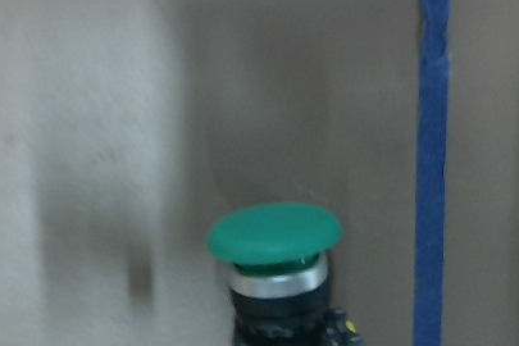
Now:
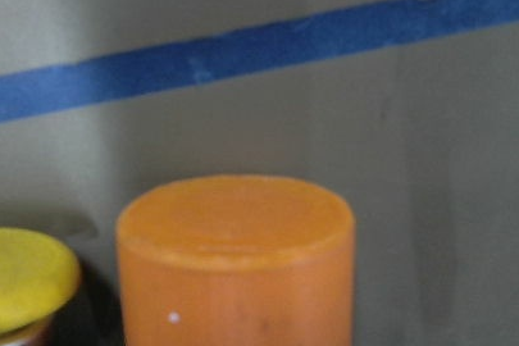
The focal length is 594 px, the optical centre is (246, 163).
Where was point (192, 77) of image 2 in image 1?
out of view
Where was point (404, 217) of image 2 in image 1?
[23, 123]
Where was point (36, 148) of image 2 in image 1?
out of view
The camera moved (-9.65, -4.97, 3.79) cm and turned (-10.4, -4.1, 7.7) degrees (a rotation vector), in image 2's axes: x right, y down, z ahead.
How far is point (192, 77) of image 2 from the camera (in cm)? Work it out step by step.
Same point in image 1: out of view, so can't triangulate
Estimated depth ≈ 13.1 cm
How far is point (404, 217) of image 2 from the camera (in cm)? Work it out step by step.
Same point in image 1: (23, 123)
Lens distortion: small
Without the rotation = (23, 123) rotated by (10.4, 4.1, -7.7) degrees = (55, 43)
Parallax in x = 55 − 404 = -349 px
Pixels from centre = 55 − 246 = -191 px
Depth = (focal length × move right − pixels from centre × move ahead) / parallax = (594 × (-9.65) − (-191) × 3.79) / (-349) = (-5732.1 − (-723.89)) / (-349) = -5008.21 / (-349) = 14.4 cm
